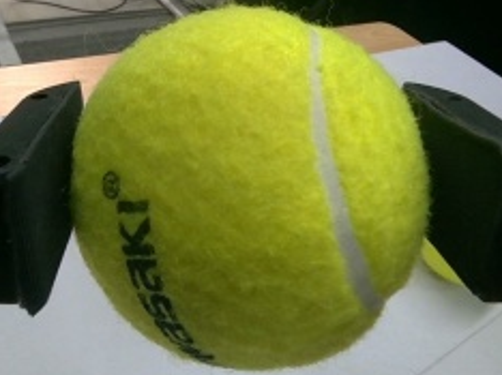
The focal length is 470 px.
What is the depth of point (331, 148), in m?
0.062
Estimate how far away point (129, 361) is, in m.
0.246
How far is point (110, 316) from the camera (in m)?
0.262
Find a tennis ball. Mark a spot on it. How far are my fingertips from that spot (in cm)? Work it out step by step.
Where the fingertips would meet: at (230, 134), depth: about 10.8 cm
Tennis ball: at (249, 181), depth: about 6.0 cm
Ahead = object depth - fingertip depth = 6.0 - 10.8 = -4.8 cm
Right of the fingertips: about 0.0 cm
Down from the fingertips: about 0.8 cm
Total distance = sqrt(ahead^2 + right^2 + down^2) = sqrt((-4.8)^2 + 0.0^2 + 0.8^2) = 4.9 cm
